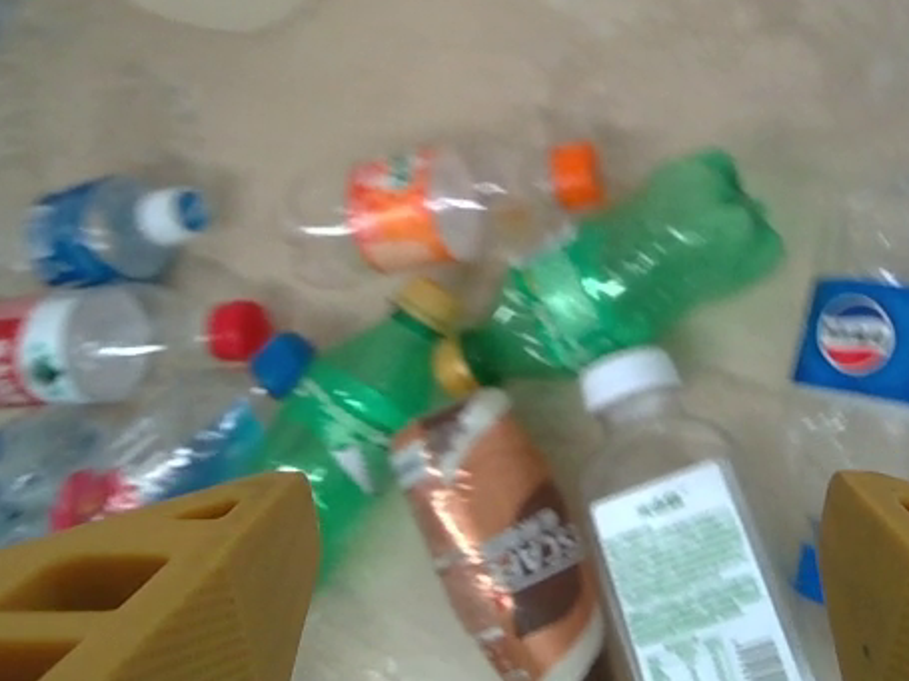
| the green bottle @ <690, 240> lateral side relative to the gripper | right |
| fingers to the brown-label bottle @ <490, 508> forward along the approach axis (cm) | 14.9 |
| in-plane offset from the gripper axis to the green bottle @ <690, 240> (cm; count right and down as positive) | 4.7, 7.2 |
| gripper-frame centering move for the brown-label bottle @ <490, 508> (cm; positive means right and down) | -3.0, 15.8 |
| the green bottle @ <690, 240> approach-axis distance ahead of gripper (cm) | 20.6 |
